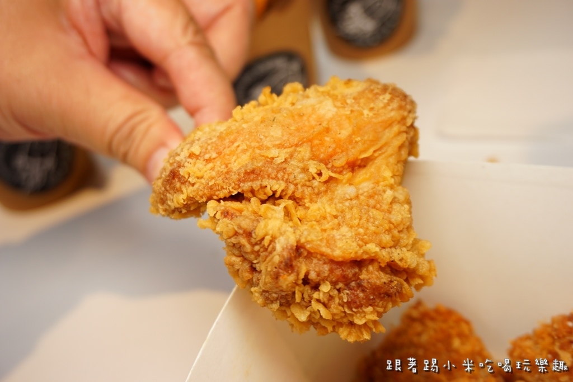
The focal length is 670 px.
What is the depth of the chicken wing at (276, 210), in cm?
23.0
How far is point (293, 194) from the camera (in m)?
0.207
